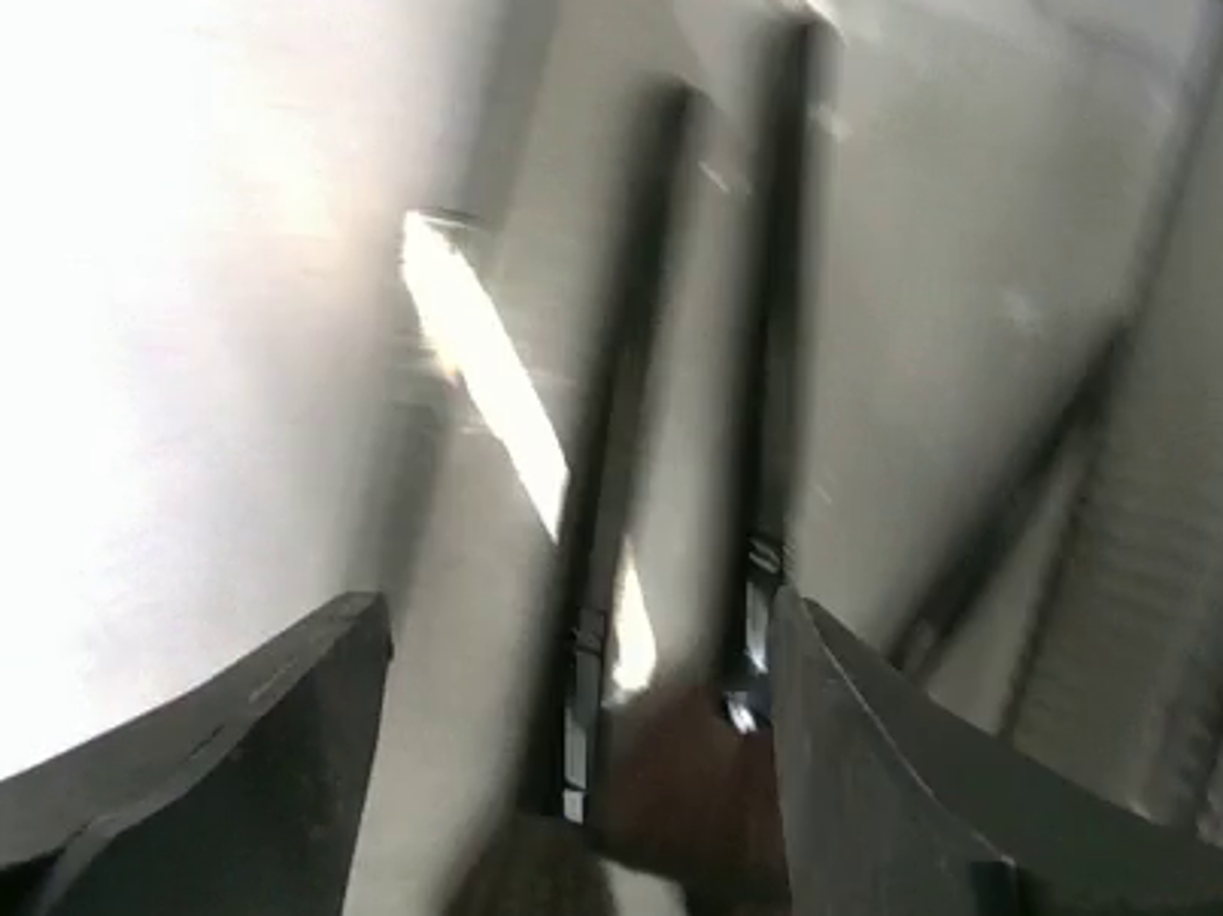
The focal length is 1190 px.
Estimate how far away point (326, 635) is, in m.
0.12
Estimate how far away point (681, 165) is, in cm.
25.8
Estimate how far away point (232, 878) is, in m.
0.09
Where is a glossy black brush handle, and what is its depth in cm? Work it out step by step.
Location: (569, 702)
Opposite edges: (553, 814), (665, 83)
Size in pixels = √((665 − 553)² + (814 − 83)²) = 740 px
Actual size ≈ 16.1 cm
Depth = focal length × actual size / size in pixels = 1190 × 16.1 / 740 = 25.9 cm
